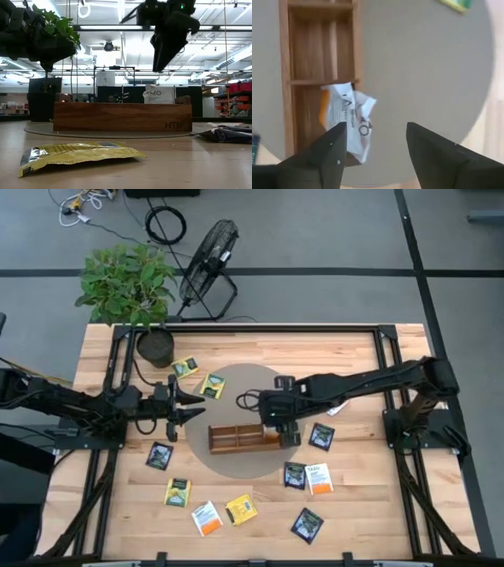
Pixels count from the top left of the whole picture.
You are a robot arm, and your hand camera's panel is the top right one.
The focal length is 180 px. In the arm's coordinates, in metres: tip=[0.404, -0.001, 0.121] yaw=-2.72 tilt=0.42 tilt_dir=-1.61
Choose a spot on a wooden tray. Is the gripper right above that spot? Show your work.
Wooden tray: pixel (306, 60)
Where the gripper would land: (363, 121)
Offset right in the image: about -0.056 m
Offset up in the image: about 0.067 m
Image right, in the arm's axes = (cos(yaw), sin(yaw)) = (cos(-2.72), sin(-2.72)) = (-0.912, -0.409)
Image up, in the arm's axes = (-sin(yaw), cos(yaw)) = (0.409, -0.912)
Move = offset right * image right + offset up * image up = -0.056 * (-0.912, -0.409) + 0.067 * (0.409, -0.912) = (0.078, -0.038) m
New position = tip + move = (0.404, -0.001) + (0.078, -0.038) = (0.482, -0.039) m
Length of the move = sqrt(0.078^2 + (-0.038)^2) = 0.087 m
Lined up (within 0.02 m)? 0.087 >= 0.02, so no
